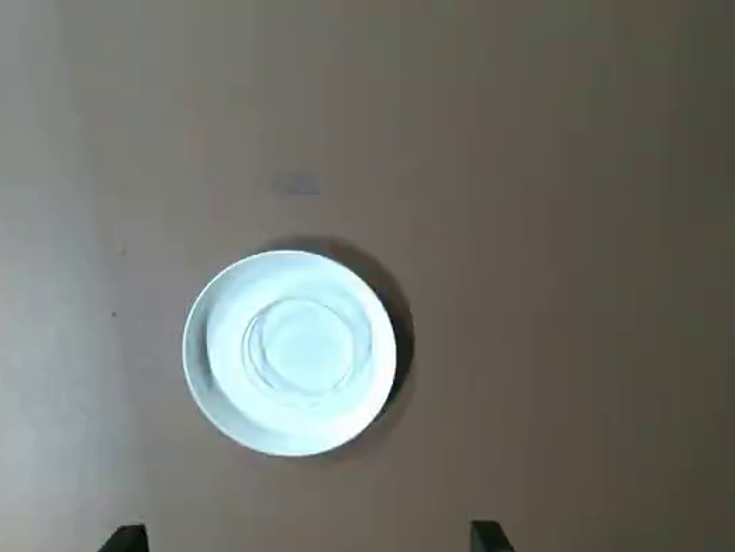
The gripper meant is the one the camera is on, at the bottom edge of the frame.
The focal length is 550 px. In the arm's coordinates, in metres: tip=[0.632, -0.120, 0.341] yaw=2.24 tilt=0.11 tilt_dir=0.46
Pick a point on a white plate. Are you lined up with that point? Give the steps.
White plate: pixel (287, 337)
Where the gripper would land: (344, 314)
Gap right in the image ≈ -0.050 m
Gap up in the image ≈ -0.021 m
Image right, in the arm's axes = (cos(yaw), sin(yaw)) = (cos(2.24), sin(2.24)) = (-0.620, 0.784)
Image up, in the arm's axes = (-sin(yaw), cos(yaw)) = (-0.784, -0.620)
Move = gap right × image right + gap up × image up = -0.050 × (-0.620, 0.784) + (-0.021) × (-0.784, -0.620) = (0.047, -0.026) m
New position = tip + move = (0.632, -0.120) + (0.047, -0.026) = (0.679, -0.146) m
Distance to move = √(0.047² + (-0.026)²) = 0.054 m
Lined up (within 0.02 m)? 0.054 ≥ 0.02, so no
